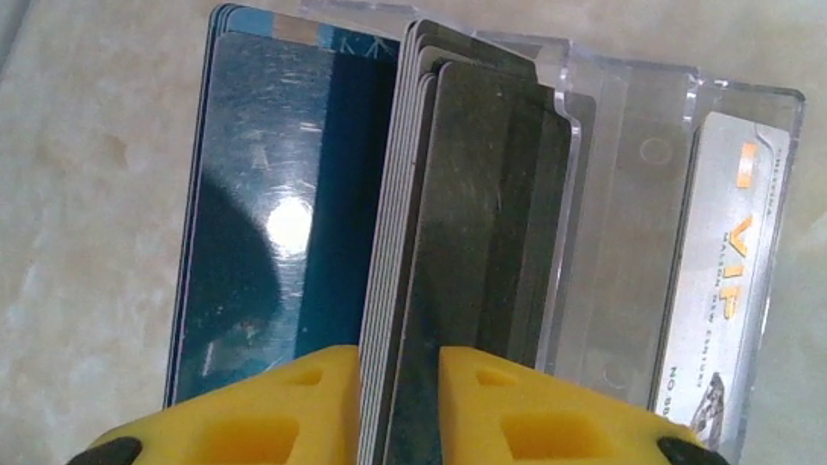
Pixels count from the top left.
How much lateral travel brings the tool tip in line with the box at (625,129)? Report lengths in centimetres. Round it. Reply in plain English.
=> The horizontal offset in the image from the tool tip to the box at (625,129) is 5 centimetres to the right.
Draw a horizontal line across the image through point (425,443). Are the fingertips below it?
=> No.
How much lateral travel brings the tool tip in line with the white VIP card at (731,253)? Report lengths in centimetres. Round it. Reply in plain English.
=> The horizontal offset in the image from the tool tip to the white VIP card at (731,253) is 7 centimetres to the right.
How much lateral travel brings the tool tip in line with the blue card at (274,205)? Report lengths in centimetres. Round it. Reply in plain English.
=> The horizontal offset in the image from the tool tip to the blue card at (274,205) is 2 centimetres to the left.
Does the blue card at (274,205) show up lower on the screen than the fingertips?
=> No.
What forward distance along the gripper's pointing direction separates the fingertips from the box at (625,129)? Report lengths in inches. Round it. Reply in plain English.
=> Counting only the direction the gripper points, the box at (625,129) is ahead of the jaw tips by 2 inches.
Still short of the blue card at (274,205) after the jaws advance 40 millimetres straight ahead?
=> No
